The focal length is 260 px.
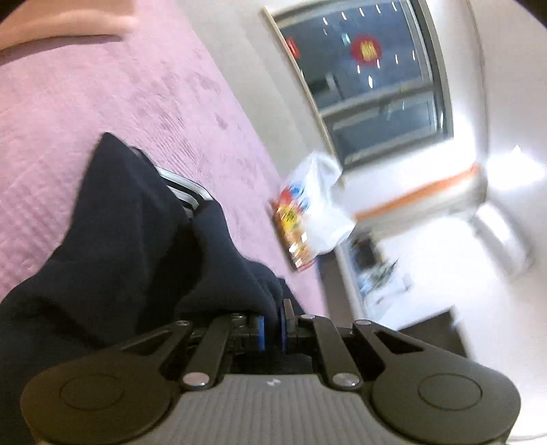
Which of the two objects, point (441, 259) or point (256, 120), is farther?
point (441, 259)

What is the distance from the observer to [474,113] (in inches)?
65.17

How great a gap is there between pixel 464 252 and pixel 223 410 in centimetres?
286.0

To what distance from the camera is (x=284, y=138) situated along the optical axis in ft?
6.14

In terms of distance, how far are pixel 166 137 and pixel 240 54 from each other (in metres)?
1.48

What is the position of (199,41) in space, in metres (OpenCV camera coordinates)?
(-0.306, -0.850, 0.793)

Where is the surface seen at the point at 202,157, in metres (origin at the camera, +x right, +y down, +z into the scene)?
(-0.142, -0.177, 0.486)

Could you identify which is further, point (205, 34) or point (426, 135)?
point (426, 135)

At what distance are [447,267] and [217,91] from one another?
2473mm

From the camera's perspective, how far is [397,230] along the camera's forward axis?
8.476 ft

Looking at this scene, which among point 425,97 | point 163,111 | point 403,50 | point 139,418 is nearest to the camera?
point 139,418

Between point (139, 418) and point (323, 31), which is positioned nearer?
point (139, 418)

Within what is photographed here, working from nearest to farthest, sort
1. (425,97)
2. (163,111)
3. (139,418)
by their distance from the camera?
(139,418) → (163,111) → (425,97)

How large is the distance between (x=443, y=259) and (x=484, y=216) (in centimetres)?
70.5

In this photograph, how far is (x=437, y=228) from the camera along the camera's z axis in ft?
7.92

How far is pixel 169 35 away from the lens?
0.51 metres

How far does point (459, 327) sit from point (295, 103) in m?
2.27

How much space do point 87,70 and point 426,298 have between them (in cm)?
260.2

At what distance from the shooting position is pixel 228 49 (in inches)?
51.99

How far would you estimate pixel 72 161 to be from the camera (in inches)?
7.07

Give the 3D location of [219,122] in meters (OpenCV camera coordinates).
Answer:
(-0.154, -0.358, 0.679)

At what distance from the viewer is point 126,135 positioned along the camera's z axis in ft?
0.89

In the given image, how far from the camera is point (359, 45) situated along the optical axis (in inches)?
55.98
